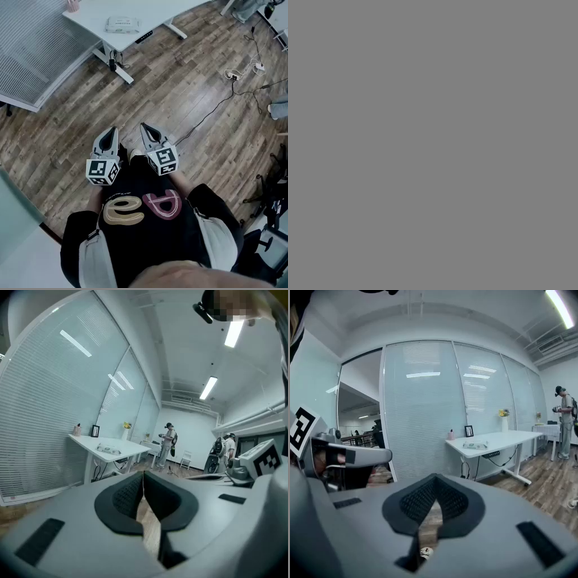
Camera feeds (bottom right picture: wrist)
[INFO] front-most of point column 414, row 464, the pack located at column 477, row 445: The pack located at column 477, row 445.
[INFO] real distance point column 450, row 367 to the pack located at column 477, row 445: 112 centimeters.
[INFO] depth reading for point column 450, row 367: 99 centimeters.
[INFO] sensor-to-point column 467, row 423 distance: 109 centimeters.
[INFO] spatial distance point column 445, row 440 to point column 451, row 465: 38 centimeters.
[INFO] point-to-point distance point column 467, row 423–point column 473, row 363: 99 centimeters.
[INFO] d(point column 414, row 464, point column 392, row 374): 122 centimeters.
